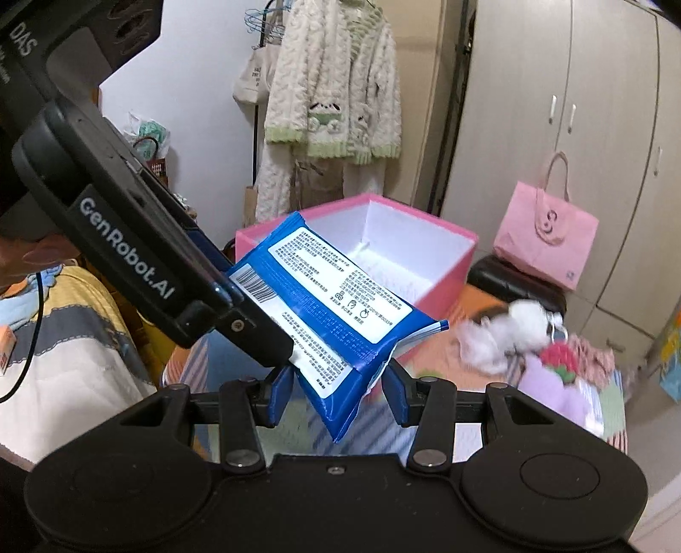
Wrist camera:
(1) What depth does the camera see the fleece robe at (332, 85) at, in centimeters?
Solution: 88.1 centimeters
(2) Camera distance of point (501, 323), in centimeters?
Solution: 36.2 centimeters
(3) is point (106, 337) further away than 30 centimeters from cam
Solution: yes
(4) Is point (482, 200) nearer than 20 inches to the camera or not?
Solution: no
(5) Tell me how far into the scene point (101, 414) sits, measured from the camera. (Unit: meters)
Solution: 0.461 meters
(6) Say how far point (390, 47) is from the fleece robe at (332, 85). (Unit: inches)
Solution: 13.3 inches
